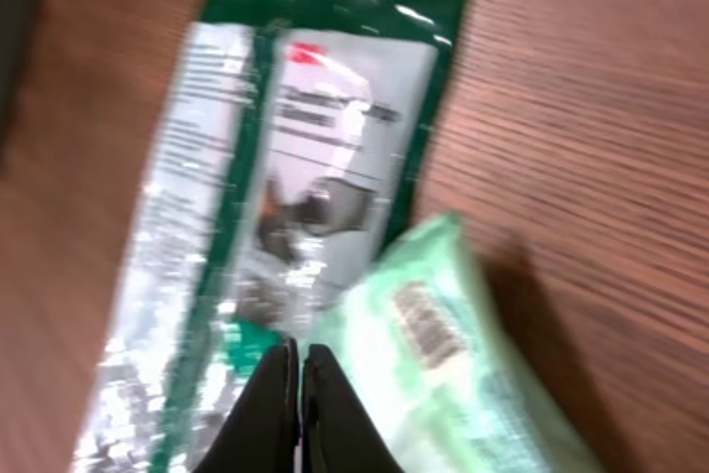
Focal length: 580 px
Prompt: Give the horizontal offset in the image from the fingertips to the package at [461, 409]. (Unit: millimeters) No need to be exact.
Response: right 41

Prompt: How far up or down in the gripper frame must the TCP shift to be aligned with the package at [461, 409] in millimeters? No need to be exact.
Response: down 47

